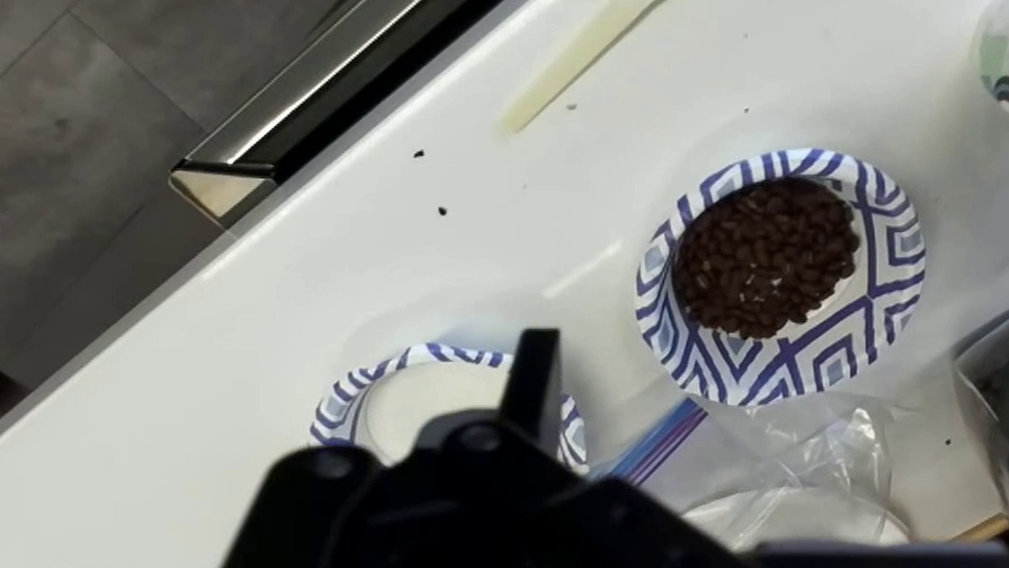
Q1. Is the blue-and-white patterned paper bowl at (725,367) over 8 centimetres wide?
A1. yes

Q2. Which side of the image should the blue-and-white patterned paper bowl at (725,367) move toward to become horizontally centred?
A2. left

